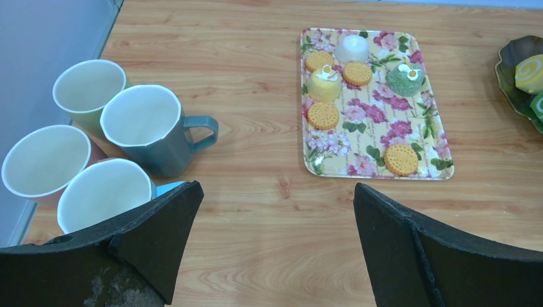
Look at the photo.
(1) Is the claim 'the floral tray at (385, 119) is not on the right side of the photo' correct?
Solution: no
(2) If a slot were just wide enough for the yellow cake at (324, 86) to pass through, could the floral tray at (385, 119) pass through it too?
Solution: no
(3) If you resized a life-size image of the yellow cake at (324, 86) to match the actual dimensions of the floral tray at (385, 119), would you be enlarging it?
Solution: yes
